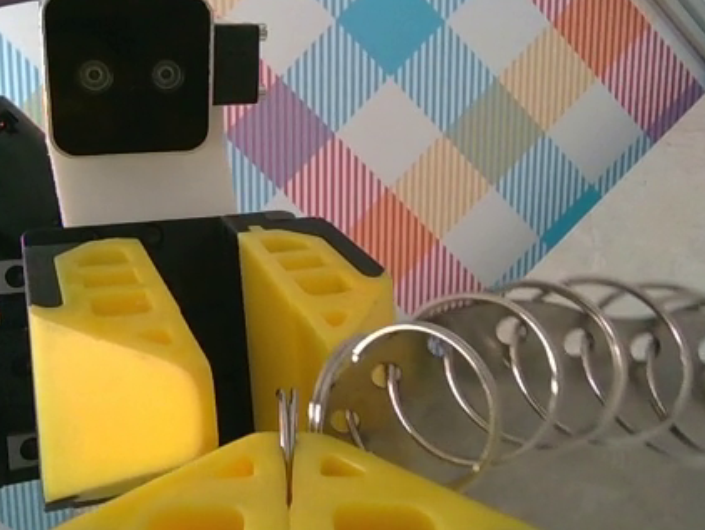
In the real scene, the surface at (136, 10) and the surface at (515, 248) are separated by 27.2 inches, point to point.
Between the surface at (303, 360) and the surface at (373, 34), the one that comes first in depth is the surface at (303, 360).
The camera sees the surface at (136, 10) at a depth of 6.1 inches.
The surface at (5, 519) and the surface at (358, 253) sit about 28.7 inches from each other.
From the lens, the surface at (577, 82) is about 30.6 inches away.
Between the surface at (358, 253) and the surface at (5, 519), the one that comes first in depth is the surface at (358, 253).
